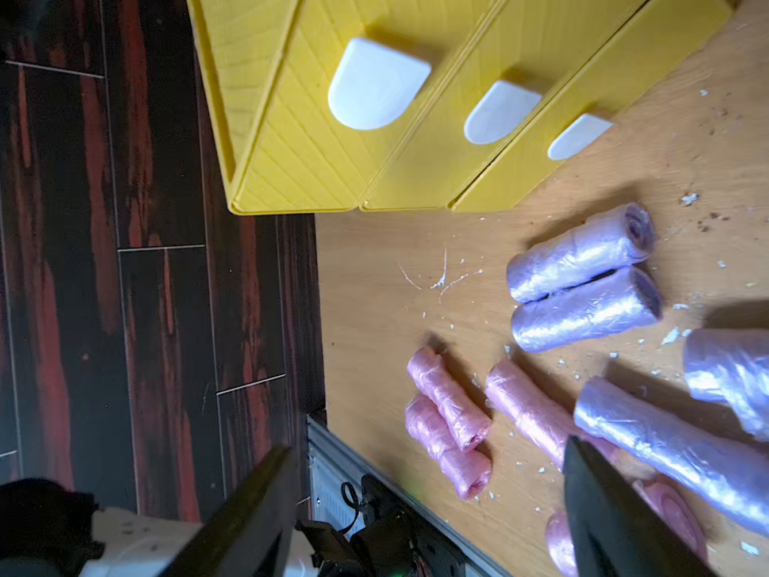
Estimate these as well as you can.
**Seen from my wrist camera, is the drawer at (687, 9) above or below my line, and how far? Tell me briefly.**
Just 10.0 cm up.

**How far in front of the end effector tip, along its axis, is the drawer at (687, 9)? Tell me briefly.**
15.5 cm more.

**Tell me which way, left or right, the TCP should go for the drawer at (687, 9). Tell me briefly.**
The drawer at (687, 9)? right.

